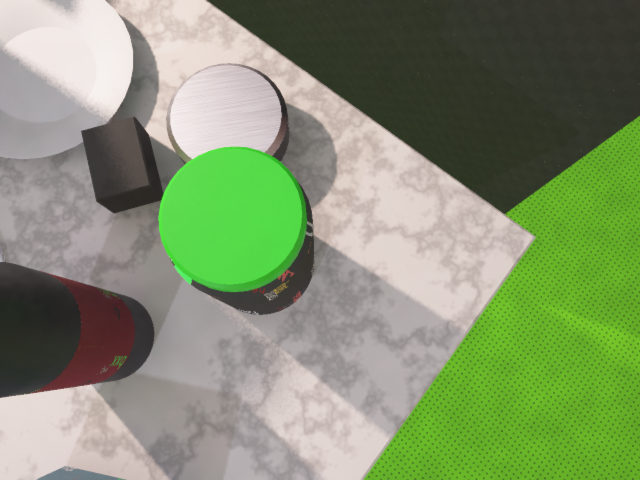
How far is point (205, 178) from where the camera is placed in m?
0.245

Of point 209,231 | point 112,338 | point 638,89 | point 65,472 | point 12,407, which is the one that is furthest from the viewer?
point 638,89

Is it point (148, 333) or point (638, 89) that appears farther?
point (638, 89)

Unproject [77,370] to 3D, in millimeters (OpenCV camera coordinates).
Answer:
(-122, 66, 262)

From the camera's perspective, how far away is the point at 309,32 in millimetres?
631

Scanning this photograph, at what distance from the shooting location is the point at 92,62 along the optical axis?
40.2cm

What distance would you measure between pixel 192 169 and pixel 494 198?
0.510m

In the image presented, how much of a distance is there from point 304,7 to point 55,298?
0.472m

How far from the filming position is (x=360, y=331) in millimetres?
365

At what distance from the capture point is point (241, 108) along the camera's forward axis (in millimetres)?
362

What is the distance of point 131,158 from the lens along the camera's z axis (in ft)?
1.165

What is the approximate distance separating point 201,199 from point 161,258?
148 mm

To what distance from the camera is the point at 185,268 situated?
23.6 cm

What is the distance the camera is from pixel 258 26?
2.331ft

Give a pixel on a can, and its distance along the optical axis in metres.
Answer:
[227, 112], 0.361 metres

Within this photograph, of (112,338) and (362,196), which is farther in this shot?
(362,196)

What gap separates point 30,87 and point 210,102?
0.495ft

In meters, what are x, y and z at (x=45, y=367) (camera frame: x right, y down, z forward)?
(-0.120, 0.056, 0.227)
